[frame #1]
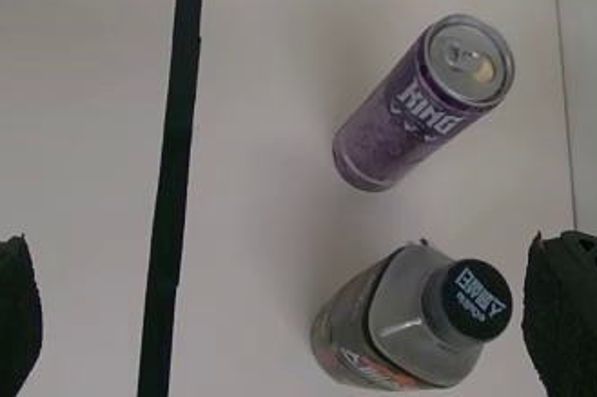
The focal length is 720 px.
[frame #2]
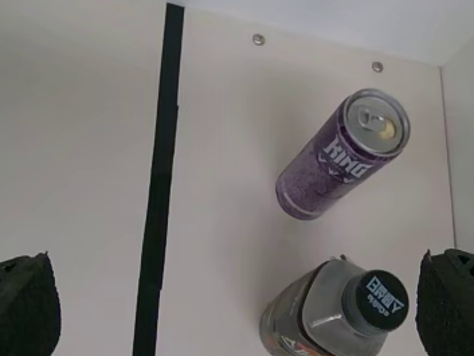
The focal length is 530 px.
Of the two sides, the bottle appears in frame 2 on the right.
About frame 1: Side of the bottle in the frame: right.
